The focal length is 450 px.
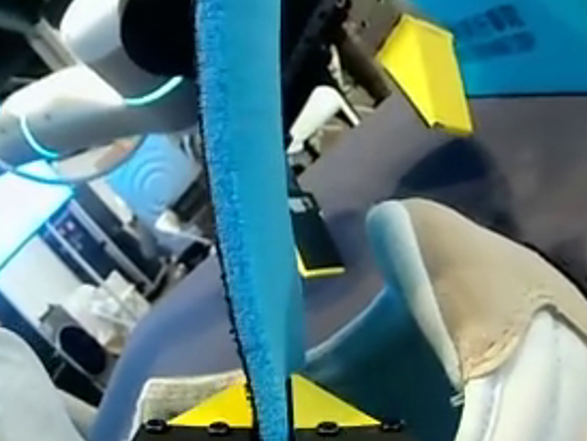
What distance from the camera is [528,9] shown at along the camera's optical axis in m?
0.29

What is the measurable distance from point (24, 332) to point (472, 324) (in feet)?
10.53

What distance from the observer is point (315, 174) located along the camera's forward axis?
75.0 cm

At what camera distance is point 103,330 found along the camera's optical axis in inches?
142.96

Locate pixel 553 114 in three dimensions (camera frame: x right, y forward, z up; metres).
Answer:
(0.215, 0.321, 0.086)

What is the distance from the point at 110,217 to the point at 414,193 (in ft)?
13.90

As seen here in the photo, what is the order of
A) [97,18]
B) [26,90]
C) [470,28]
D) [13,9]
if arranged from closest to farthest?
[97,18] → [470,28] → [26,90] → [13,9]

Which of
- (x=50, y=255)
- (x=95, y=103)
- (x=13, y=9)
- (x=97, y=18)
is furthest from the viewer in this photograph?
(x=13, y=9)

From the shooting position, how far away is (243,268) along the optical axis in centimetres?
8.0

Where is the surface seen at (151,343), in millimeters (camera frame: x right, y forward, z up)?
(-218, 655, -191)

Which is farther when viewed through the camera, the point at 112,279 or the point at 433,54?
the point at 112,279

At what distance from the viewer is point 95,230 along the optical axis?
4118 millimetres

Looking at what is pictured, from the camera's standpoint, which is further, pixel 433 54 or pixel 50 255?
pixel 50 255

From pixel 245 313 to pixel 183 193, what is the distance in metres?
2.59

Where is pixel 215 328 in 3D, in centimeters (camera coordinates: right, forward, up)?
(-9.0, 50.8, -12.6)

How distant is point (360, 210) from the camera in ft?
1.56

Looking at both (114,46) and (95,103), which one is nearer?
(114,46)

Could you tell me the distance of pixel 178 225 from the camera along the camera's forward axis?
2.64 metres

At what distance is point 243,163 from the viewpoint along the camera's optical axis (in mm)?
76

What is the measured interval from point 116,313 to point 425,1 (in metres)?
3.86

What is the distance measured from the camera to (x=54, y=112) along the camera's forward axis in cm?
44.7

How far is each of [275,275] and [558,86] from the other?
1.180ft

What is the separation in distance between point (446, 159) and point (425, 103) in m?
0.30
